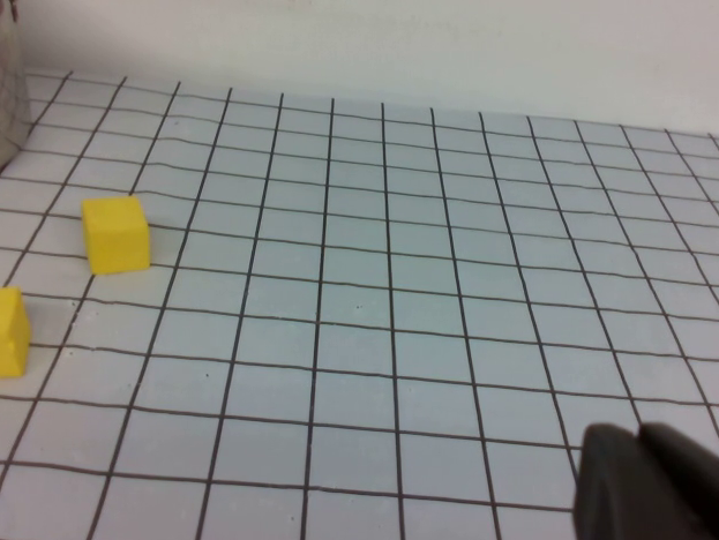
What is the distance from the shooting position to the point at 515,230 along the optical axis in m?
0.58

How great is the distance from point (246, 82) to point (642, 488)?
68.3 cm

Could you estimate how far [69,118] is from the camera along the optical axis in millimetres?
618

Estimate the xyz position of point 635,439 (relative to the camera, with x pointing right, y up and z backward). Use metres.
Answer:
(0.042, -0.026, -0.108)

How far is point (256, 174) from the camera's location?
0.59m

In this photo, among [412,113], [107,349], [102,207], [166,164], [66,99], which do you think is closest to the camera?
[107,349]

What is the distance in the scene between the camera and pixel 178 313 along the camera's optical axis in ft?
1.49

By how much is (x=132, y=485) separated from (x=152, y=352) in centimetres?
9.3

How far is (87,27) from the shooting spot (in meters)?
0.68

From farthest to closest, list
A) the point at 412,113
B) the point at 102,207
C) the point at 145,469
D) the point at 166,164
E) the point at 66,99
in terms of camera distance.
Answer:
the point at 412,113
the point at 66,99
the point at 166,164
the point at 102,207
the point at 145,469

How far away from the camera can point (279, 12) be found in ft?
2.21

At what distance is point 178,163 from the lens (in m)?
0.59

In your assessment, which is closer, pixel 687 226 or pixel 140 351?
pixel 140 351

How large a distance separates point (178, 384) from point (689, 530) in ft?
1.17

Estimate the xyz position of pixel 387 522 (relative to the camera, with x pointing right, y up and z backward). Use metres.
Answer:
(0.014, -0.129, -0.357)

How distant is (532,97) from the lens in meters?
0.74

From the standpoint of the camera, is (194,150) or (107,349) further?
(194,150)

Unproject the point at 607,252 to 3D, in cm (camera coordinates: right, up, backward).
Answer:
(20.3, 1.4, -57.7)

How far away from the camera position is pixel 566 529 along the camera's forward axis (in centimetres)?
37.0

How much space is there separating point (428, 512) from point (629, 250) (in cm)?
32.1

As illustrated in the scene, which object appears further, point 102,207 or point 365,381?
point 102,207

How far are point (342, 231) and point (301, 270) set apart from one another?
60 mm

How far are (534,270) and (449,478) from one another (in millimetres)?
215
